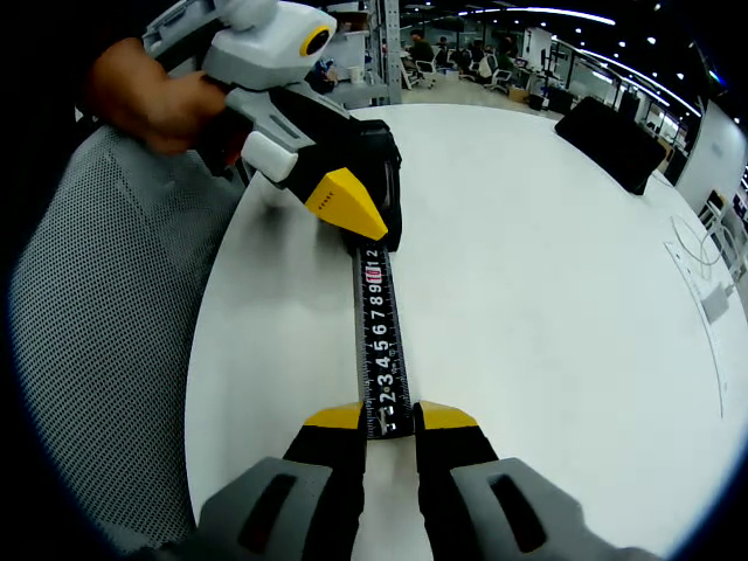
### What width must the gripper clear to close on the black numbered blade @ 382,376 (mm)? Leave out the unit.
22

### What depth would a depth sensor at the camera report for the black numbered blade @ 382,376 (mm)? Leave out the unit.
118

